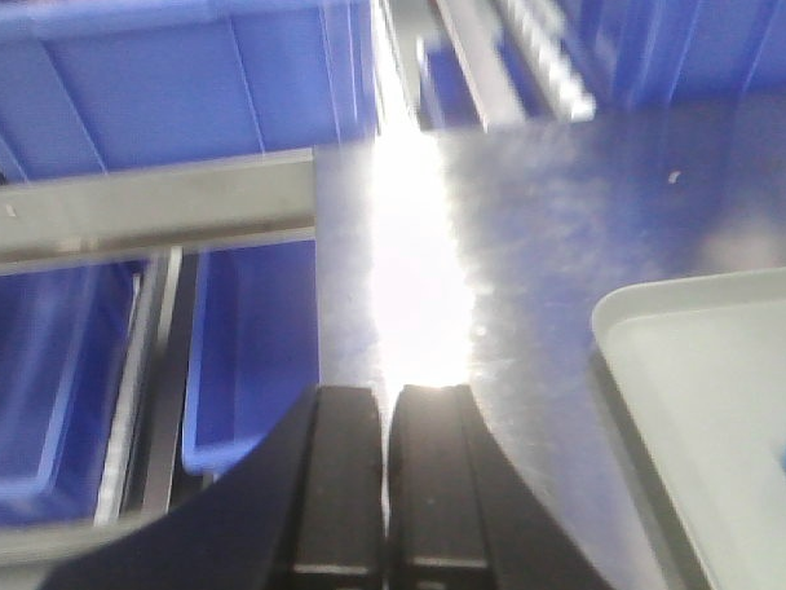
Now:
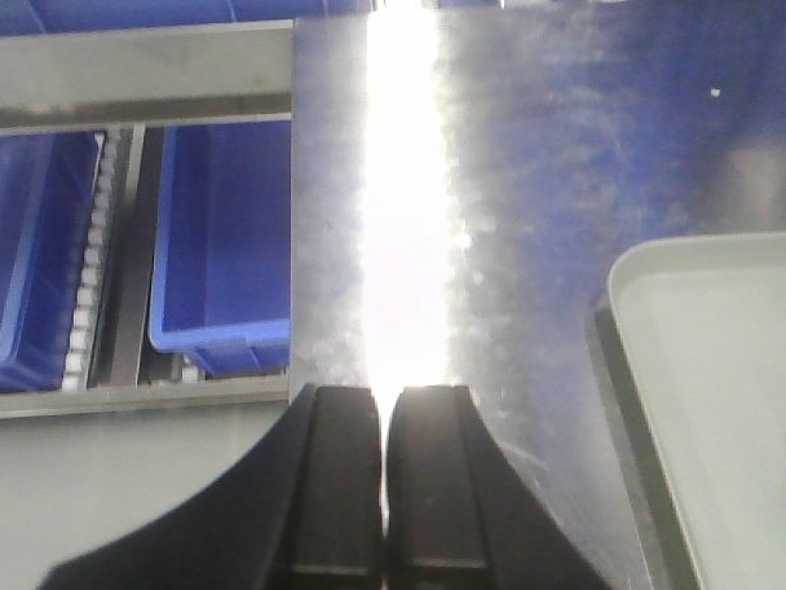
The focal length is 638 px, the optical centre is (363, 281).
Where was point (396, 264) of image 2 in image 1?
[409, 324]
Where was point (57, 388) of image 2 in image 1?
[90, 519]
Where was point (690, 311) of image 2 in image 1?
[670, 344]
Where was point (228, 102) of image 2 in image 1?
[257, 223]
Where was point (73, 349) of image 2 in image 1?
[105, 481]
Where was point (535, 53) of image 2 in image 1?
[517, 158]
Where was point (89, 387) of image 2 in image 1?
[122, 514]
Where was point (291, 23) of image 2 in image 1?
[311, 154]
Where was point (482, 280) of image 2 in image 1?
[485, 332]
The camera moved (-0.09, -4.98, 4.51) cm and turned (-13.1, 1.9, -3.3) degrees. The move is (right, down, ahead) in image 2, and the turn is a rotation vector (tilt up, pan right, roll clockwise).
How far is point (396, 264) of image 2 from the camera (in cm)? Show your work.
Match in image 1: (409, 324)
Lens distortion: small
Without the rotation = (409, 324) rotated by (13.1, -1.9, 3.3) degrees = (390, 179)
Shift in y = 179 - 264 = -85 px
Pixels from centre = 179 - 281 = -102 px
Depth = (focal length × move down - pixels from centre × move ahead) / shift = (638 × (-4.98) - (-102) × 4.51) / (-85) = (-3177.24 - (-460.02)) / (-85) = -2717.22 / (-85) = 32.0 cm
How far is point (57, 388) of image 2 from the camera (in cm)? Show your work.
Match in image 1: (90, 519)
Lens distortion: small
Without the rotation = (90, 519) rotated by (13.1, -1.9, 3.3) degrees = (71, 350)
Shift in y = 350 - 388 = -38 px
Pixels from centre = 350 - 281 = 69 px
Depth = (focal length × move down - pixels from centre × move ahead) / shift = (638 × (-4.98) - 69 × 4.51) / (-38) = (-3177.24 - 311.19) / (-38) = -3488.43 / (-38) = 91.8 cm
